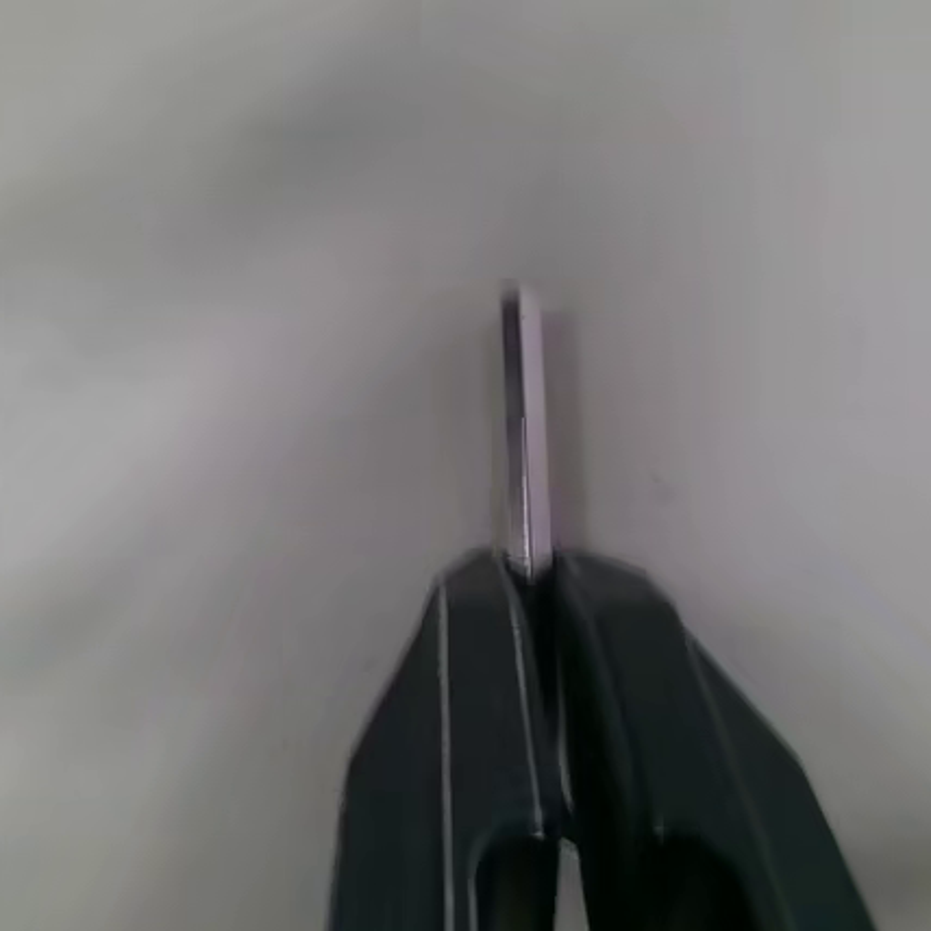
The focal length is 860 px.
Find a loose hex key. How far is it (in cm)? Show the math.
Location: (518, 436)
Endpoints: (518, 285), (534, 572)
Span in pixels = sqrt((534 - 518)^2 + (572 - 285)^2) = 287 px
Real span: about 3.5 cm
Distance = focal length * real span / span in pixels = 860 * 3.5 / 287 = 10.5 cm
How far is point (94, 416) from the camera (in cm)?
10.2
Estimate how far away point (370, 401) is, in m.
0.10
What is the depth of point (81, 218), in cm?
10.6
